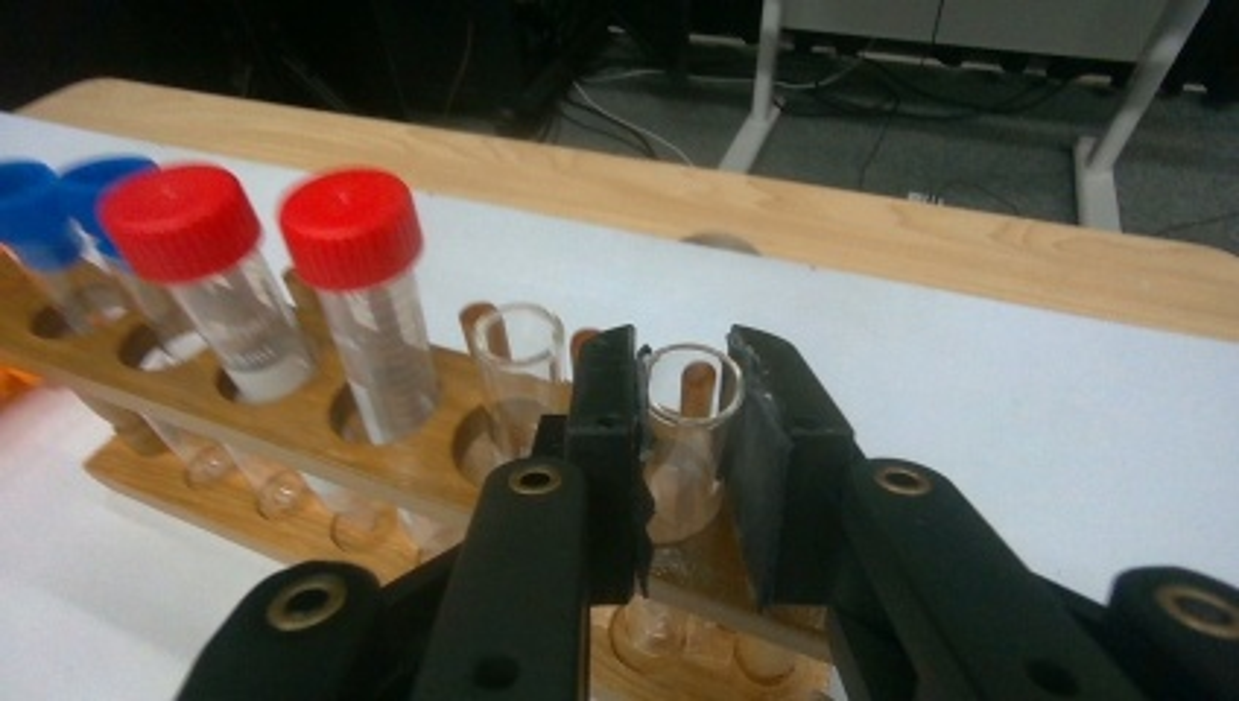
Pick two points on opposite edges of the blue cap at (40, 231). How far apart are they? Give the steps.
Actual size ≈ 2.2 cm
Edge pixels: (40, 165), (40, 270)
Apparent size = 270 - 165 = 105 px
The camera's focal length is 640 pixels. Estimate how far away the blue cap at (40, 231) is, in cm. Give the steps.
Distance from the camera = focal length * actual size / apparent size = 640 * 2.2 / 105 = 13.4 cm
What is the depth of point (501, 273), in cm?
29.2
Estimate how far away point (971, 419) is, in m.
0.224
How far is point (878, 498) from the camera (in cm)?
6.7
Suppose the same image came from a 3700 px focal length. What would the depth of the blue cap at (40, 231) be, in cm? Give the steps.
Distance from the camera = focal length * actual size / apparent size = 3700 * 2.2 / 105 = 77.5 cm
